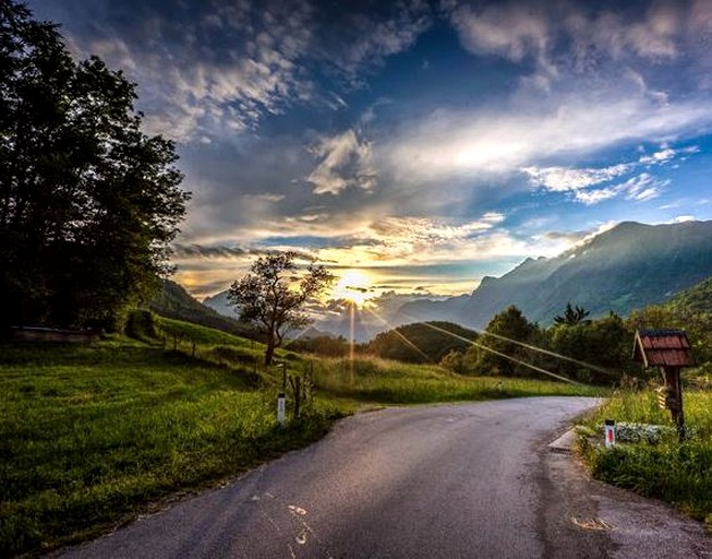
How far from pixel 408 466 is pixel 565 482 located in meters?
3.35

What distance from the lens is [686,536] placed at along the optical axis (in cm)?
705

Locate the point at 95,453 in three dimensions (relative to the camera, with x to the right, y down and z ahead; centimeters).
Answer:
(-578, 386, 1048)

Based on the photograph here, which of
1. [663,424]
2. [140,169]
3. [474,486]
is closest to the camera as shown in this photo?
[474,486]

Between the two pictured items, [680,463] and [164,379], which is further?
[164,379]

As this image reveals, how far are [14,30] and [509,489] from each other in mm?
33458

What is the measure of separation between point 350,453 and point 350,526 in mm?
5040

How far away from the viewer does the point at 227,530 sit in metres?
6.85

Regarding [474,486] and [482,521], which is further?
[474,486]

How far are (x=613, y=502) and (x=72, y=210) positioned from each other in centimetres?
2893

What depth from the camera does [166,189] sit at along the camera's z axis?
35.9m

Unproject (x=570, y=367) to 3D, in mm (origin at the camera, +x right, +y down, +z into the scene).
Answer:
(29384, 12007, 64562)

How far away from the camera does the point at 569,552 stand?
21.0ft

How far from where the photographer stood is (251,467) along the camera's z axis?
10422mm

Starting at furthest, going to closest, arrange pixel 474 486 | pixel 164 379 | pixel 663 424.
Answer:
pixel 164 379 > pixel 663 424 > pixel 474 486

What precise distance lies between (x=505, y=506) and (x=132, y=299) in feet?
104

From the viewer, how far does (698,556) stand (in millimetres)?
6406

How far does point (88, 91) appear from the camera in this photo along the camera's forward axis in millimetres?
29859

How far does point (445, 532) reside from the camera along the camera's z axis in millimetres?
6953

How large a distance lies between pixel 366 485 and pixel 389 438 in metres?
5.09

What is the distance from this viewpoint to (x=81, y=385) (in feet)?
68.1

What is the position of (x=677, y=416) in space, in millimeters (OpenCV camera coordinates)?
(8258, 3513, 12117)
